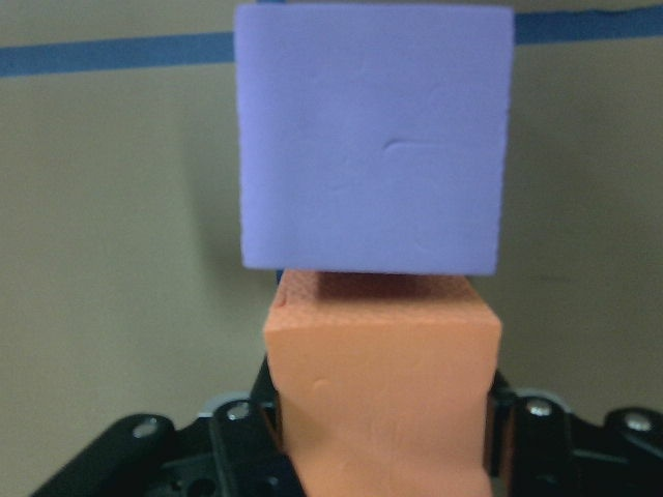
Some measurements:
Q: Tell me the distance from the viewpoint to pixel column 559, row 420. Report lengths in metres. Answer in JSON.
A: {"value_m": 0.103}
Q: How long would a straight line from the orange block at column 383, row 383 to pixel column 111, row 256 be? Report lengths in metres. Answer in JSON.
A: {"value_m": 0.116}
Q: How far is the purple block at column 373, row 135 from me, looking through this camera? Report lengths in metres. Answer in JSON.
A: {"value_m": 0.105}
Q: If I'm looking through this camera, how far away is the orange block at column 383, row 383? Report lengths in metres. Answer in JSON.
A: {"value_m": 0.120}
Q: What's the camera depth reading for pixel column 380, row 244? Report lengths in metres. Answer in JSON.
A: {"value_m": 0.110}
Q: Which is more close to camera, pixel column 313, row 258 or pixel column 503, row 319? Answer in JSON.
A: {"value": "pixel column 313, row 258"}
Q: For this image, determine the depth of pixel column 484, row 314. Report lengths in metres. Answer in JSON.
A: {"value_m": 0.119}
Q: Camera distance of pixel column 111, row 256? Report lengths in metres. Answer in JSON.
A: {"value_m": 0.179}
